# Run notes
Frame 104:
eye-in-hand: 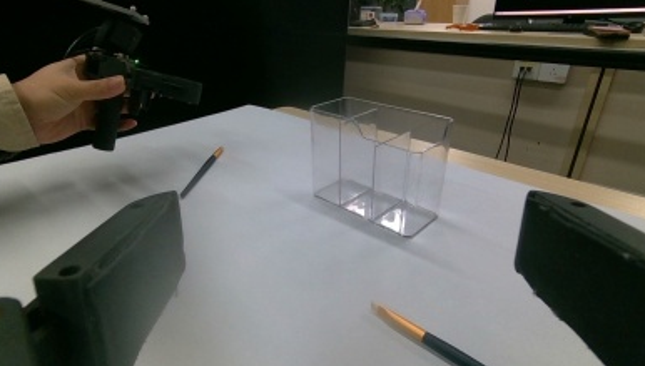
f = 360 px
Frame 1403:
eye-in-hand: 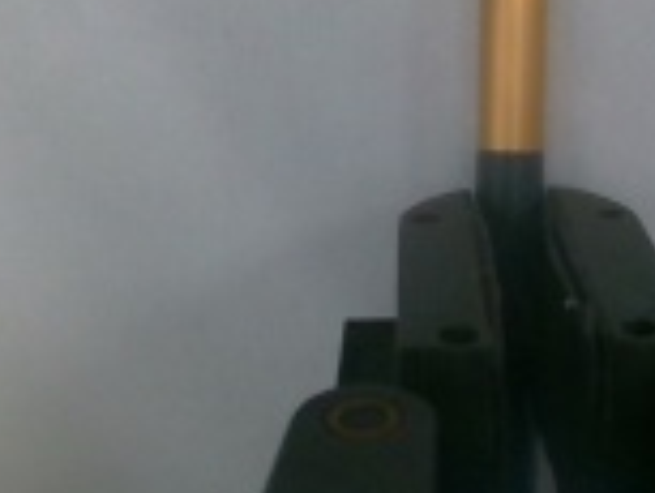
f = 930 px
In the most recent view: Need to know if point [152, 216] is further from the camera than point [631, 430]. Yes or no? yes
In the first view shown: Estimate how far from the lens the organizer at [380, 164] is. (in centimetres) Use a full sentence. The distance between the lens and the organizer at [380, 164] is 32.6 centimeters.
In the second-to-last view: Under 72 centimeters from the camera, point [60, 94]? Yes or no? yes
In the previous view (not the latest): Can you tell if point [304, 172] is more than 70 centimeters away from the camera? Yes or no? no
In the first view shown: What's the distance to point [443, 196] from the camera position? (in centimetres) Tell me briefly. From the lens, point [443, 196] is about 40.9 centimeters away.
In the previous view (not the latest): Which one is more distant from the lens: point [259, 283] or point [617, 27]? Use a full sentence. Of point [259, 283] and point [617, 27], the more remote from the camera is point [617, 27].
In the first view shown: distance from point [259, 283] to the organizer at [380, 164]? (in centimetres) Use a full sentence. In the real scene, point [259, 283] and the organizer at [380, 164] are separated by 14.5 centimeters, point to point.
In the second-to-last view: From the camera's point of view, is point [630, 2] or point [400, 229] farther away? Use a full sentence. Of point [400, 229] and point [630, 2], the one farther from the camera is point [630, 2].
